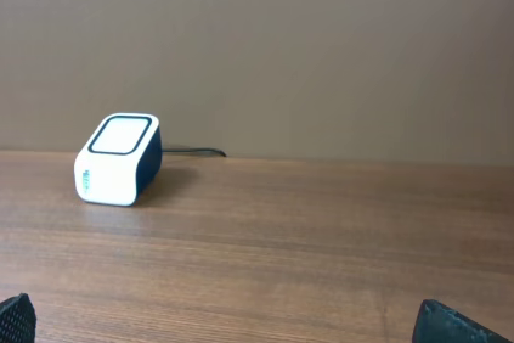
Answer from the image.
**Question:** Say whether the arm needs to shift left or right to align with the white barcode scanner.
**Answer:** Left.

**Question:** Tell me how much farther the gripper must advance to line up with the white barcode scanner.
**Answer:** Around 39.0 centimeters.

